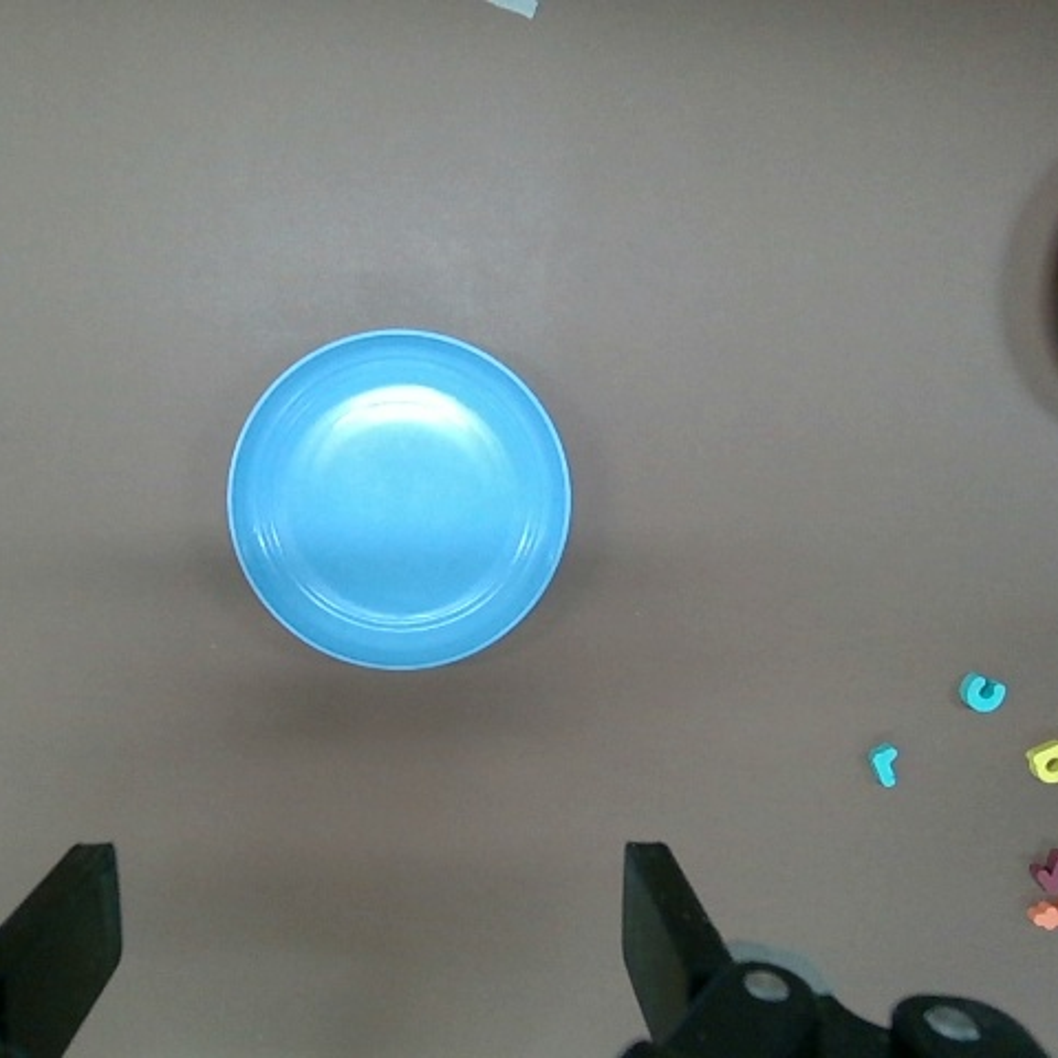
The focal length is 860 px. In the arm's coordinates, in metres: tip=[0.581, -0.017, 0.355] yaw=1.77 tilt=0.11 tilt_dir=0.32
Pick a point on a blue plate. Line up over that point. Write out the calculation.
Blue plate: at (400, 472)
Going straight down, the gripper lands at: (402, 529)
Error right in the image ≈ 0.000 m
Error up in the image ≈ 0.034 m
Image right, in the arm's axes = (cos(yaw), sin(yaw)) = (cos(1.77), sin(1.77)) = (-0.198, 0.980)
Image up, in the arm's axes = (-sin(yaw), cos(yaw)) = (-0.980, -0.198)
Move = error right * image right + error up * image up = 0.000 * (-0.198, 0.980) + 0.034 * (-0.980, -0.198) = (-0.033, -0.007) m
Target = tip + move = (0.581, -0.017) + (-0.033, -0.007) = (0.548, -0.024) m
Distance to move = sqrt((-0.033)^2 + (-0.007)^2) = 0.034 m
Already lined up (within 0.02 m)? 0.034 >= 0.02, so no
